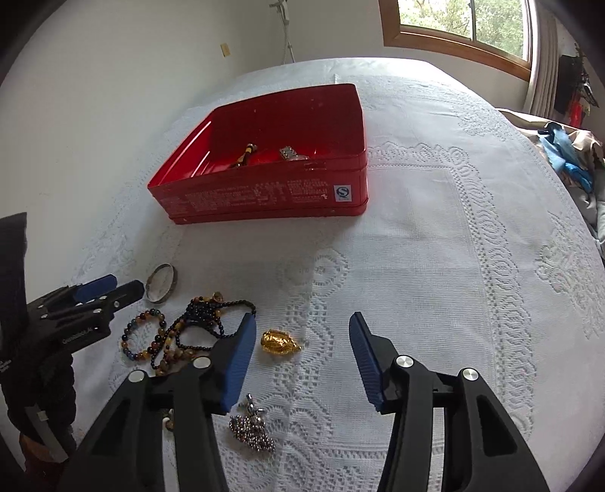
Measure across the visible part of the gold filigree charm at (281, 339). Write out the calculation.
Real span: about 1.8 cm
Edges: (278, 355), (283, 331)
Apparent span = sqrt((283 - 278)^2 + (355 - 331)^2) = 25 px
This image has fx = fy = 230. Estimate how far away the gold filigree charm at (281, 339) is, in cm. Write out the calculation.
Distance from the camera = focal length * real span / apparent span = 230 * 1.8 / 25 = 16.6 cm
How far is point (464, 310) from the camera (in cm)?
14.5
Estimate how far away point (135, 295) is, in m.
0.16
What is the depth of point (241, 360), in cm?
8.7
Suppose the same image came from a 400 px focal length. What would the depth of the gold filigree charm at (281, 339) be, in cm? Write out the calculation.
Distance from the camera = focal length * real span / apparent span = 400 * 1.8 / 25 = 28.8 cm
